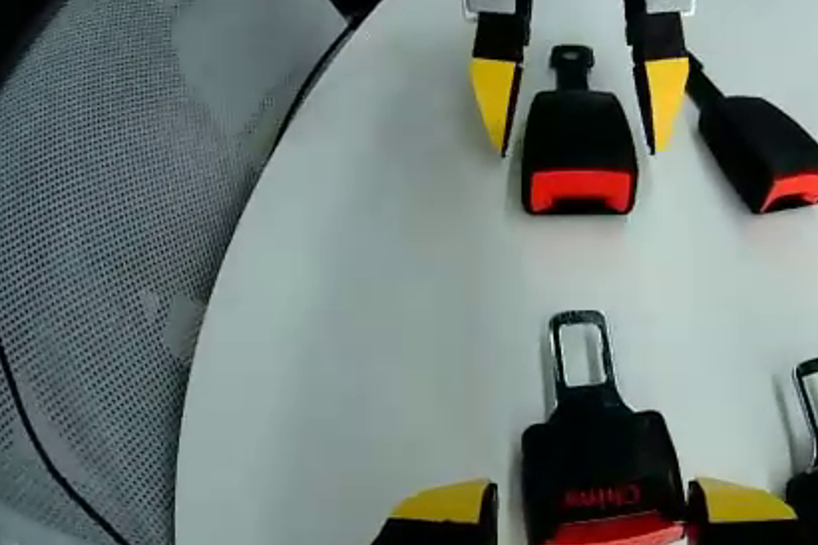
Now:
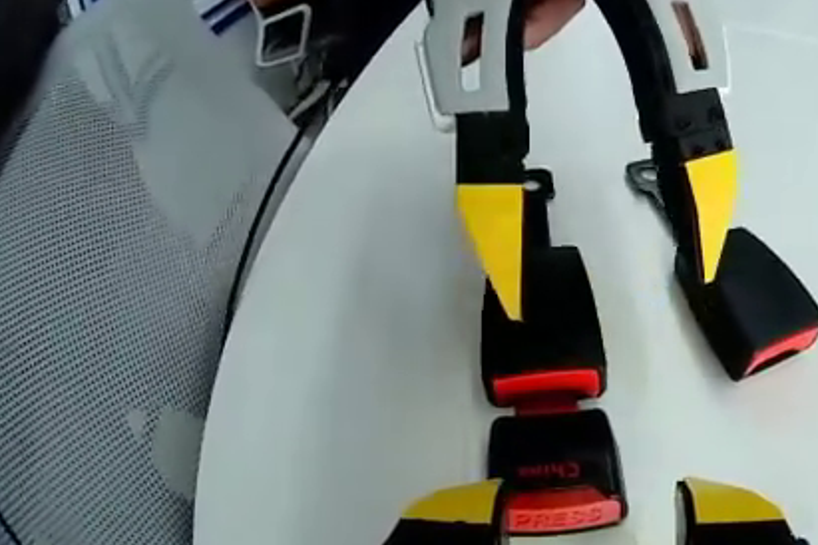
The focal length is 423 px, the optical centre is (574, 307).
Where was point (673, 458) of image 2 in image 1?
[697, 270]
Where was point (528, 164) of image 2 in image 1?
[563, 42]
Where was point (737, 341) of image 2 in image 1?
[757, 169]
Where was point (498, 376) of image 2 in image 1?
[539, 169]
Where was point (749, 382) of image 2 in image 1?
[765, 218]
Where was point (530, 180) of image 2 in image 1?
[570, 51]
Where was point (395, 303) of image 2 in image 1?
[435, 136]
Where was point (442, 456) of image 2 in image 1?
[473, 254]
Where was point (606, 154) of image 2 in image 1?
hidden
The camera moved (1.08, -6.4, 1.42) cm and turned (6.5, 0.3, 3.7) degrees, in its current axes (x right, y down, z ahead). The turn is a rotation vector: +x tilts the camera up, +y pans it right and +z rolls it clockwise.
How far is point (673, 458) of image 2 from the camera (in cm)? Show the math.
In image 1: (697, 270)
Lens distortion: too large to triangulate
Estimated depth ≈ 17.0 cm
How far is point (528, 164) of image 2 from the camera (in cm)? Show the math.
In image 1: (563, 42)
Lens distortion: too large to triangulate
Estimated depth ≈ 27.3 cm
